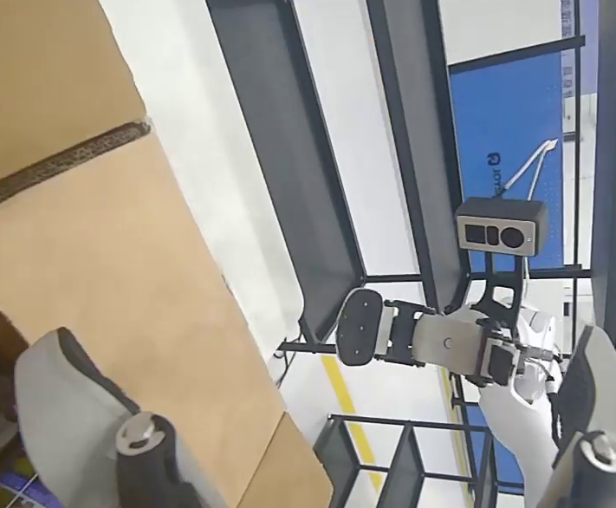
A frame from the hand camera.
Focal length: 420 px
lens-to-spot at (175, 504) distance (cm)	6.8
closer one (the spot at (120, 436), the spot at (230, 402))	spot at (120, 436)
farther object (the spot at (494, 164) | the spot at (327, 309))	spot at (494, 164)
